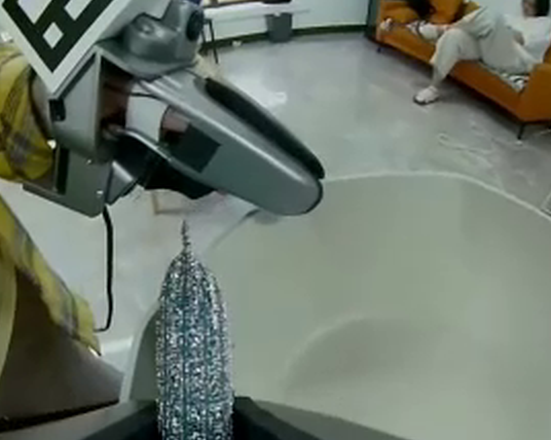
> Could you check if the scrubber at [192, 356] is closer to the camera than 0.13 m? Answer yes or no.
Yes
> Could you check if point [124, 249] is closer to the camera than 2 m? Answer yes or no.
Yes
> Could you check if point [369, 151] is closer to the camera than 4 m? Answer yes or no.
Yes
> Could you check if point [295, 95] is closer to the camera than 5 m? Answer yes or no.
Yes
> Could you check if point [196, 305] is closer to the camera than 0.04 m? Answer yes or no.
No
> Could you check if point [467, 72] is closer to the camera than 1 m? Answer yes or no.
No
